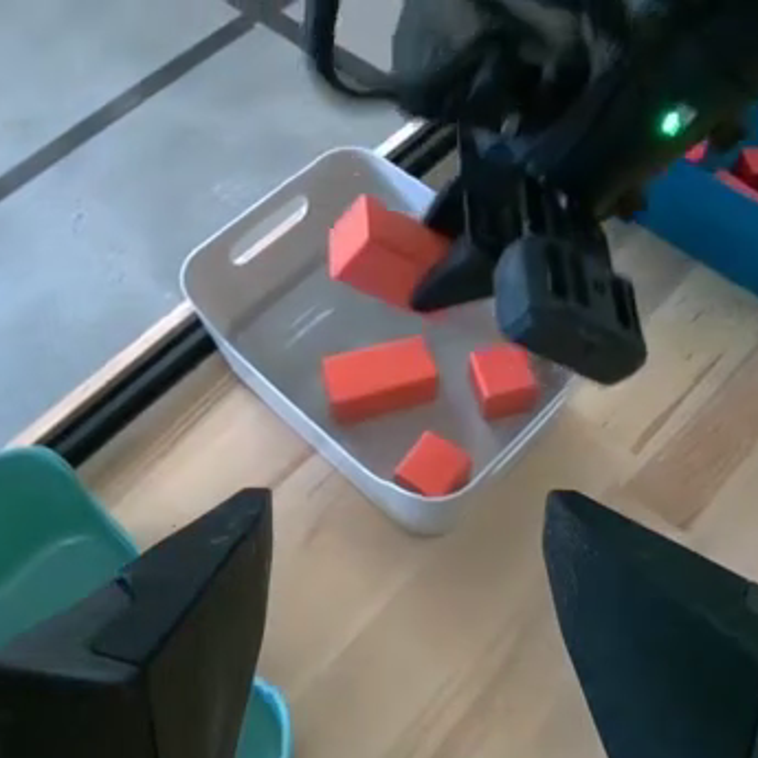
[INFO] jaw tips to the white bin at pixel (282, 330) forward along the gripper's axis (centimetres): 33.4
[INFO] the white bin at pixel (282, 330) side-to-side offset relative to the gripper (centimetres): left: 5.7
